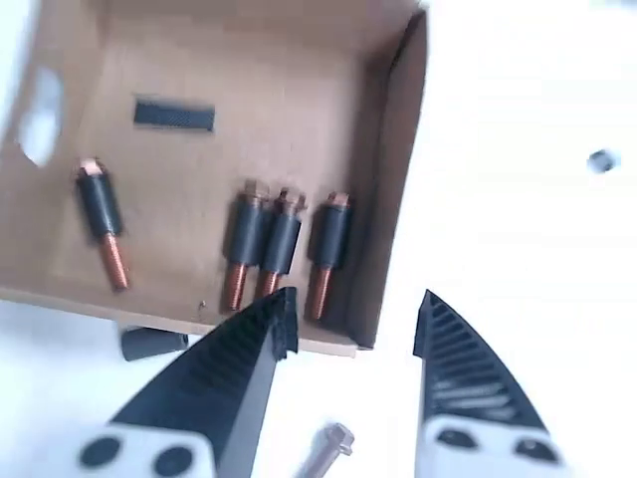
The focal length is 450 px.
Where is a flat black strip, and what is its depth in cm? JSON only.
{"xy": [173, 115], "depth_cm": 27.2}
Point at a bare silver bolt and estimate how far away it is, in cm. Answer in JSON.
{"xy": [330, 448], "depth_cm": 25.2}
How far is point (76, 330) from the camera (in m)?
0.261
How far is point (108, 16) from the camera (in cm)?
27.4
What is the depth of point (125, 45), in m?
0.275
